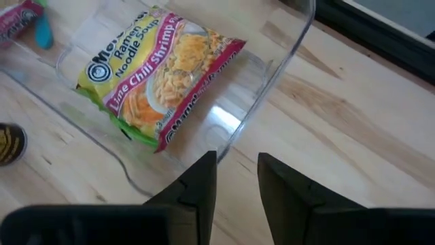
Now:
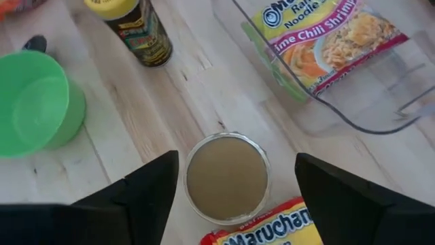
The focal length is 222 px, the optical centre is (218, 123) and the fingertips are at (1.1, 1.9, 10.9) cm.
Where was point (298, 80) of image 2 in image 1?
[142, 131]
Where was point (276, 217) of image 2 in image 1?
out of view
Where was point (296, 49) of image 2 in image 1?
[131, 98]
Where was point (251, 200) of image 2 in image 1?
out of view
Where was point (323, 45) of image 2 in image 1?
[154, 85]
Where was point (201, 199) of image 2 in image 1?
out of view
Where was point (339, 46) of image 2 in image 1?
[168, 81]
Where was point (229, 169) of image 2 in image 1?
out of view
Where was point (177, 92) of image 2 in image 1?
[44, 181]
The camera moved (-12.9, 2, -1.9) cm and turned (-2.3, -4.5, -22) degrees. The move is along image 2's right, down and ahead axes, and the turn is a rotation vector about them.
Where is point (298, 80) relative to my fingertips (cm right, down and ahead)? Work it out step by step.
Same point in image 1: (142, 131)
Lens distortion: small
With the camera's turn undone = (142, 131) rotated by (2.3, 4.5, 22) degrees = (165, 97)
Disparity in x = 165 - 298 = -133 px
Pixels from centre = 165 - 218 = -53 px
Depth = (focal length · move right - pixels from centre · move ahead) / disparity = (222 · (-12.9) - (-53) · (-1.9)) / (-133) = (-2863.8 - 100.7) / (-133) = -2964.5 / (-133) = 22.3 cm
Right of the camera = (x - centre x) · depth / focal length = (298 - 218) · 22.3 / 222 = 8.0 cm
Down from the camera = (y - centre y) · depth / focal length = (80 - 123) · 22.3 / 222 = -4.3 cm
Offset = (right, down, depth) - fingertips = (8.0, -4.3, 22.3) - (1.1, 1.9, 10.9) = (6.9, -6.2, 11.4) cm
Would closing now pinch that exact spot? no
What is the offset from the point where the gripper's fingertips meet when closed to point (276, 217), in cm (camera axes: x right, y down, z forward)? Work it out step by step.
Same point in image 1: out of view, so can't triangulate
Depth by eye ≈ 19.7 cm
Right of the camera ≈ 5.3 cm
Down from the camera ≈ 8.4 cm
Offset = (right, down, depth) - fingertips = (5.3, 8.4, 19.7) - (1.1, 1.9, 10.9) = (4.2, 6.5, 8.8) cm
Would closing now pinch that exact spot? no
